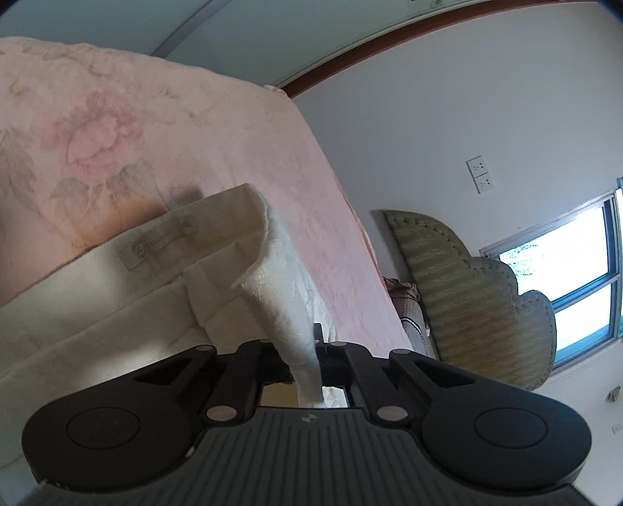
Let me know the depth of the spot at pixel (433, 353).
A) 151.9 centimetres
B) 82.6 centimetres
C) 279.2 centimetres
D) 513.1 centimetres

A)

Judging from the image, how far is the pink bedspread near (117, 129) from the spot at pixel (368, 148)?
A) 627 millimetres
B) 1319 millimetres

B)

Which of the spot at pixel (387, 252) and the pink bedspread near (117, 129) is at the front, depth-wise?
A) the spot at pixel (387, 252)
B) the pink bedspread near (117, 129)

B)

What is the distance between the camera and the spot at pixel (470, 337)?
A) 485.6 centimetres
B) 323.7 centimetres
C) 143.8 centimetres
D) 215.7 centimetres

C)

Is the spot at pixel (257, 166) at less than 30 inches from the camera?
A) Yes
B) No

A)

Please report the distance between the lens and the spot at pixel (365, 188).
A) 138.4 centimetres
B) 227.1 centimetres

A)

